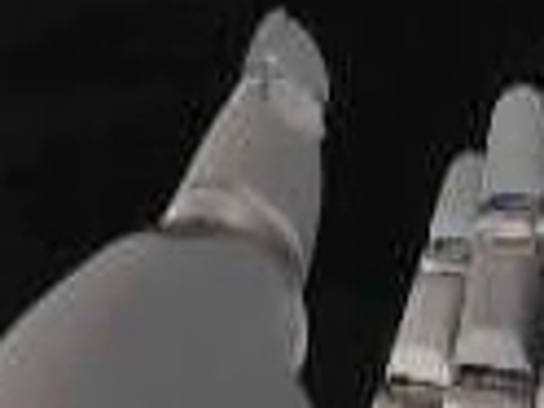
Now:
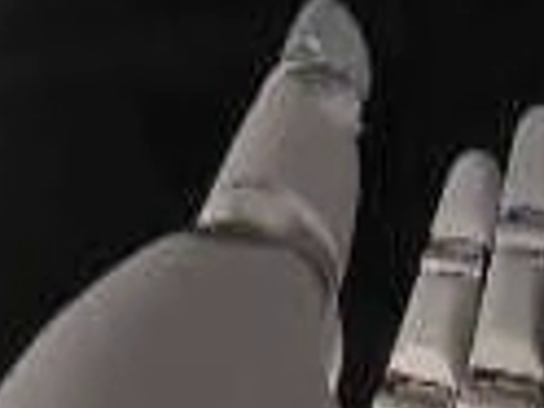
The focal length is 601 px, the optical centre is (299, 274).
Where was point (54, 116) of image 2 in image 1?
out of view
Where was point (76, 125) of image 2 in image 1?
out of view
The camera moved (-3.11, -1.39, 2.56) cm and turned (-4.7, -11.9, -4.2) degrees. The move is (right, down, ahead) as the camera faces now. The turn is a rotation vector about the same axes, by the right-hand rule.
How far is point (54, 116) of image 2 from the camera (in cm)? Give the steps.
In image 1: out of view, so can't triangulate
Estimated depth ≈ 101.5 cm
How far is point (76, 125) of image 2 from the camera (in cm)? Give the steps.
In image 1: out of view, so can't triangulate
Estimated depth ≈ 98.3 cm
